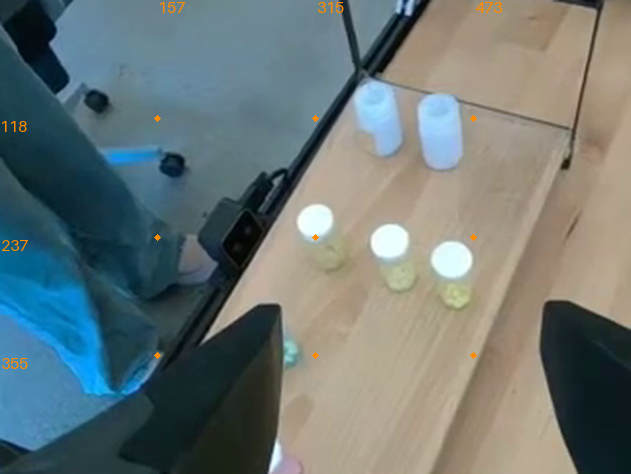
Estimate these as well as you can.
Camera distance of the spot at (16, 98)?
1.00 m.
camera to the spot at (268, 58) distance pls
1.99 m.
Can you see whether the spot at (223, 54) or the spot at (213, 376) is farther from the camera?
The spot at (223, 54).
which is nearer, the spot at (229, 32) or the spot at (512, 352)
The spot at (512, 352).
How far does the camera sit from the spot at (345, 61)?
1.91 m.
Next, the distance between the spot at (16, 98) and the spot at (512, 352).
0.86 m.
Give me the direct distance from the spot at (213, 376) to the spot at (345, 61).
1.91 m.
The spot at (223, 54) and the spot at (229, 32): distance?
0.10 m.
